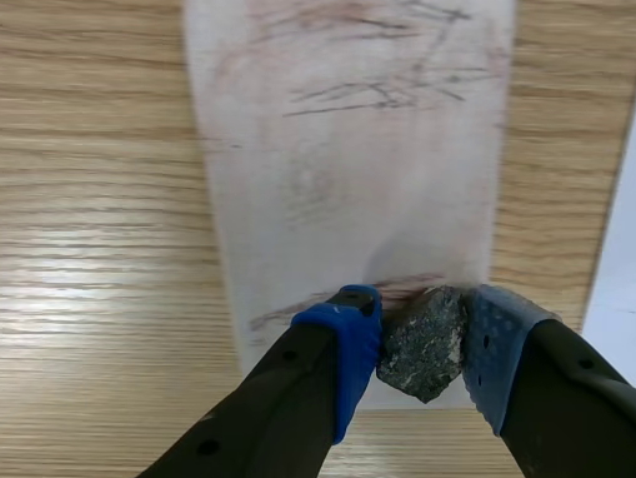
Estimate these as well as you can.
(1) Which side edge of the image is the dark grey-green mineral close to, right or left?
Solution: right
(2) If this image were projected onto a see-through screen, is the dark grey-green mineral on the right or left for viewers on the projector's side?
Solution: right
